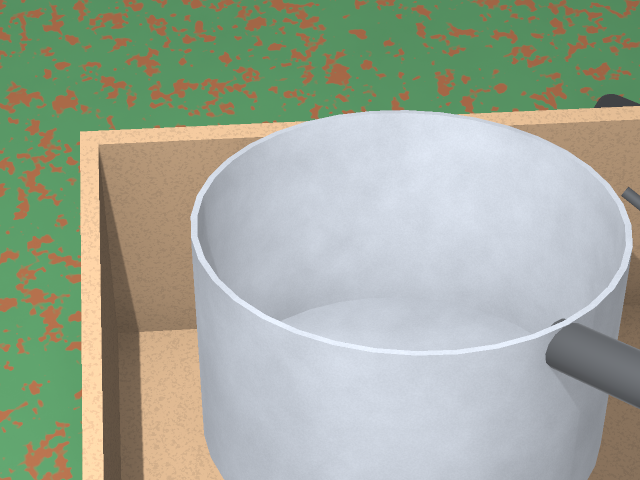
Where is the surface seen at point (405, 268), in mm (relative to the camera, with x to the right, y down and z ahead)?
(45, 15, 956)

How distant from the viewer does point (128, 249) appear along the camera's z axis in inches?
38.87

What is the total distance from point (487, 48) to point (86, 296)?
0.433 m

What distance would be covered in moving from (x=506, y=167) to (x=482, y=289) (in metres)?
0.076

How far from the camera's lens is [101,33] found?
1.198 meters

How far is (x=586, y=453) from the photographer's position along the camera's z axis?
83.5cm

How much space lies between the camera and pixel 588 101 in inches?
46.20

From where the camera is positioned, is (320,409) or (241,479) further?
(241,479)

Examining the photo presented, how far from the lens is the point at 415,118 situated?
0.907 metres

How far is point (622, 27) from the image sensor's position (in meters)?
1.215

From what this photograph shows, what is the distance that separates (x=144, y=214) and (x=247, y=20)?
0.923 feet

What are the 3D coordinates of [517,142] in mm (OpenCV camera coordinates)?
(97, -48, 894)

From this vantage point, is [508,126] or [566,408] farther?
[508,126]

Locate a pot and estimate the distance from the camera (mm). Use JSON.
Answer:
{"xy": [410, 278], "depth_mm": 959}

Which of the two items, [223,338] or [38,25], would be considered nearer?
[223,338]

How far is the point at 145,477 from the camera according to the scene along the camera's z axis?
99.2cm

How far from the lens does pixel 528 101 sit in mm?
1172

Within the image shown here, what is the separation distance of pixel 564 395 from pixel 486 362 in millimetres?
55
